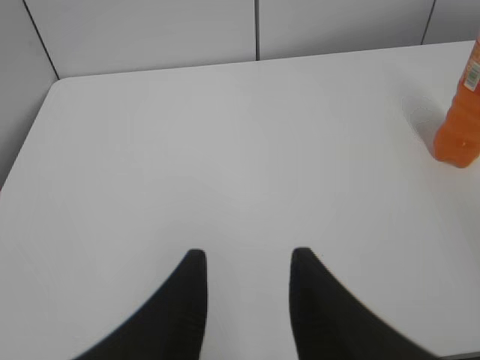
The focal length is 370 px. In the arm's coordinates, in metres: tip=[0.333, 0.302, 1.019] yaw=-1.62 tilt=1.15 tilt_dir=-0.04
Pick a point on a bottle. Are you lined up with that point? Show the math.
Bottle: at (457, 138)
Where the gripper would land if lowered straight down: below the image
Error right in the image ≈ 0.264 m
Error up in the image ≈ 0.296 m
Image right, in the arm's axes = (cos(yaw), sin(yaw)) = (cos(-1.62), sin(-1.62)) = (-0.049, -0.999)
Image up, in the arm's axes = (-sin(yaw), cos(yaw)) = (0.999, -0.049)
Move = error right * image right + error up * image up = 0.264 * (-0.049, -0.999) + 0.296 * (0.999, -0.049) = (0.283, -0.278) m
New position = tip + move = (0.333, 0.302) + (0.283, -0.278) = (0.616, 0.024) m
Length of the move = sqrt(0.283^2 + (-0.278)^2) = 0.397 m
Lined up (within 0.02 m)? 0.397 >= 0.02, so no
